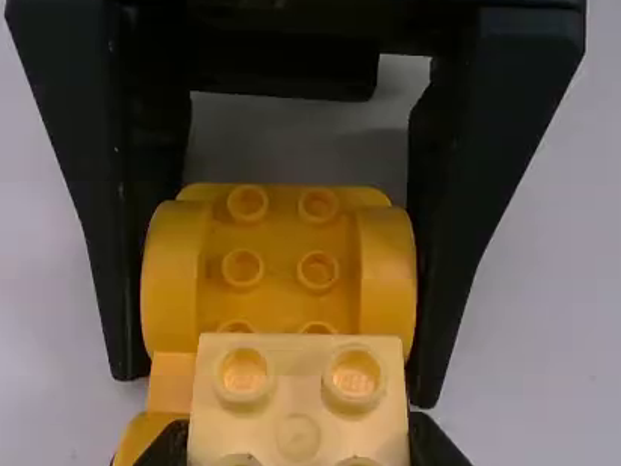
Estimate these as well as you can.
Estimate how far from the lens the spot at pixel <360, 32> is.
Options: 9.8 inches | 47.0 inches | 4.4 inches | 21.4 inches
4.4 inches
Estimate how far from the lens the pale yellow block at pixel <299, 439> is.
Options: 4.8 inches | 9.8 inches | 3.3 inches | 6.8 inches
3.3 inches
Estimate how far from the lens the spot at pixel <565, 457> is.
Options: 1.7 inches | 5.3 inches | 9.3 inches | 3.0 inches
5.3 inches
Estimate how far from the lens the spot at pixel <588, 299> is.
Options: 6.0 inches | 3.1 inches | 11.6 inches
6.0 inches
